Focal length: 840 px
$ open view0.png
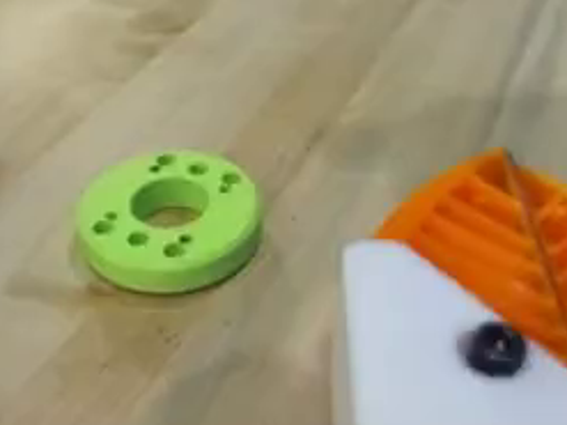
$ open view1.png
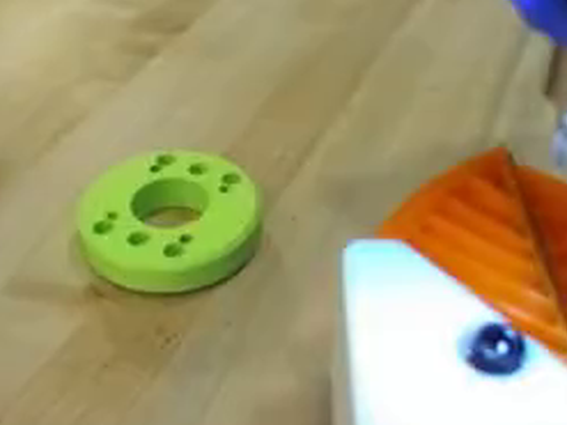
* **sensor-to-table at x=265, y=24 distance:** 59.2 centimeters.
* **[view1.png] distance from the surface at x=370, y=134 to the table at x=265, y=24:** 15.1 centimeters.
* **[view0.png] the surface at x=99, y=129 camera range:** 49.3 centimeters.
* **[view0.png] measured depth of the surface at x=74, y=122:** 49.7 centimeters.
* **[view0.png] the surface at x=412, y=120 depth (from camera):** 49.9 centimeters.
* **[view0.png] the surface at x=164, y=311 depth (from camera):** 38.4 centimeters.
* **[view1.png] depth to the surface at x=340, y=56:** 55.8 centimeters.
